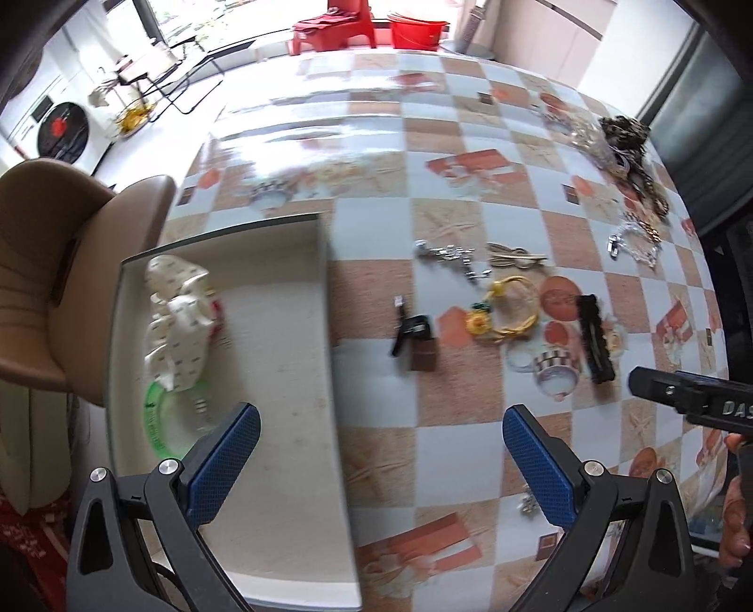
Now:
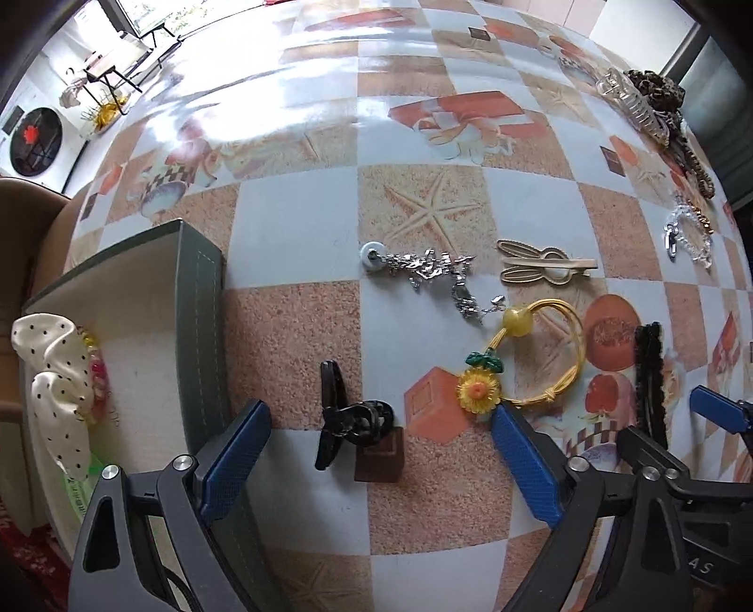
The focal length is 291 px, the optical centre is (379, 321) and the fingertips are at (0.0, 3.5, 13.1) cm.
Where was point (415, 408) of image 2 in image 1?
[443, 327]
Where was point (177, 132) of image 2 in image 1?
[272, 154]
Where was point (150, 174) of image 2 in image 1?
[254, 181]
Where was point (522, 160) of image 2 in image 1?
[504, 197]
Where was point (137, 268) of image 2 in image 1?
[266, 241]
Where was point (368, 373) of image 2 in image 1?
[418, 307]
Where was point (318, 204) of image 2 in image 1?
[388, 217]
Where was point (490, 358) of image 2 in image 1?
[484, 305]
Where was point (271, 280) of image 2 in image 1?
[362, 256]
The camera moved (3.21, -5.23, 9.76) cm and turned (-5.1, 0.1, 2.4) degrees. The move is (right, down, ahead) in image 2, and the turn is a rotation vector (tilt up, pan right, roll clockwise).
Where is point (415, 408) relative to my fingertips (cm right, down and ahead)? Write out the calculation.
Match in image 1: (443, 327)
Lens distortion: small
Without the rotation = (443, 327) rotated by (5.1, -0.1, -2.4) degrees = (442, 298)
Disparity in y = 298 − 408 = -110 px
Pixels from centre = 298 − 321 = -23 px
Depth = (focal length × move down − pixels from centre × move ahead) / disparity = (291 × (-5.23) − (-23) × 9.76) / (-110) = (-1521.93 − (-224.48)) / (-110) = -1297.45 / (-110) = 11.8 cm
Right of the camera = (x − centre x) × depth / focal length = (415 − 379) × 11.8 / 291 = 1.5 cm
Down from the camera = (y − centre y) × depth / focal length = (408 − 321) × 11.8 / 291 = 3.5 cm
From the fingertips = (right, down, depth) − fingertips = (1.5, 3.5, 11.8) − (0.0, 3.5, 13.1) = (1.5, 0.0, -1.3) cm
Would closing now pinch that exact spot? yes
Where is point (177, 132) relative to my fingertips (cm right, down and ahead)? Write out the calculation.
Match in image 1: (272, 154)
Lens distortion: too large to triangulate
Estimated depth ≈ 14.8 cm
Right of the camera ≈ -15.7 cm
Down from the camera ≈ -14.7 cm
From the fingertips = (right, down, depth) − fingertips = (-15.7, -14.7, 14.8) − (0.0, 3.5, 13.1) = (-15.7, -18.2, 1.7) cm
Would closing now pinch that exact spot? no
